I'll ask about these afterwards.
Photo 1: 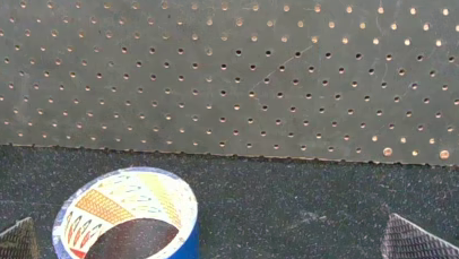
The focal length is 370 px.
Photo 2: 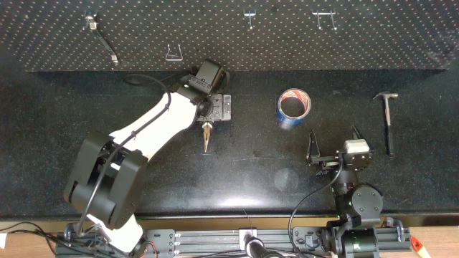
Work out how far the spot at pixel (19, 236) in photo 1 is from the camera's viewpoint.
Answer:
Around 8.7 cm.
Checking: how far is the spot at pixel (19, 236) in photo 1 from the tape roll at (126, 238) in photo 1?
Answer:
approx 20.4 cm
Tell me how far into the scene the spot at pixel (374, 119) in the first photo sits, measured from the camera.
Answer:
Approximately 33.8 cm.
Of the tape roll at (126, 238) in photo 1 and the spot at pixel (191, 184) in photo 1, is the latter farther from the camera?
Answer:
Yes.
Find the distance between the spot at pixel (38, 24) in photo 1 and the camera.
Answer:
About 31.9 cm.
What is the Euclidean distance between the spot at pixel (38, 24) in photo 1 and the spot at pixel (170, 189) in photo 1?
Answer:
Around 19.5 cm.
